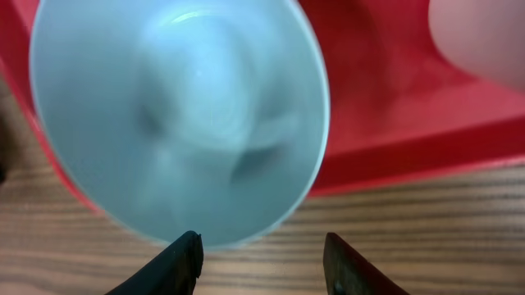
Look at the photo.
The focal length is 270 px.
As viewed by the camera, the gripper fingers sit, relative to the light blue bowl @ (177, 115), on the right.
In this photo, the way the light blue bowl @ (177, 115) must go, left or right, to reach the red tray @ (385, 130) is right.
